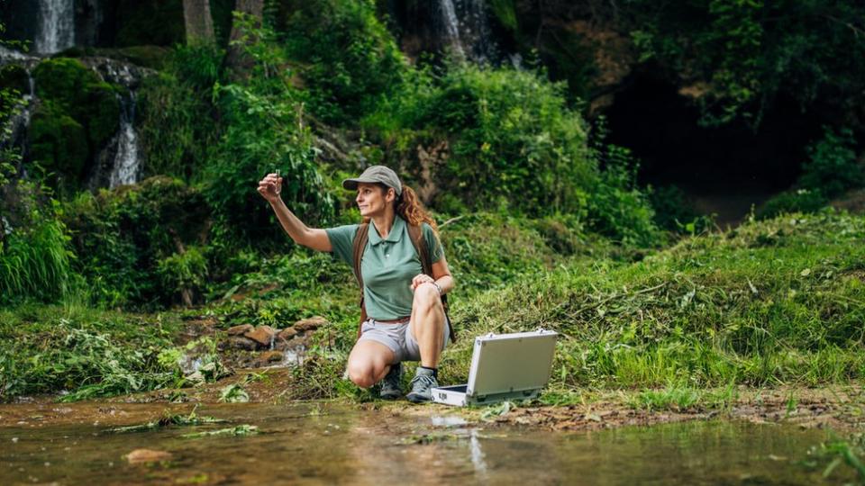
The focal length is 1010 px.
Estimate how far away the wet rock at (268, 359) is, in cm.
825.0
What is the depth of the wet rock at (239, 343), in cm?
863.3
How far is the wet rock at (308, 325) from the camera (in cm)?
888.3
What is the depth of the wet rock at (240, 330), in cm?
891.4
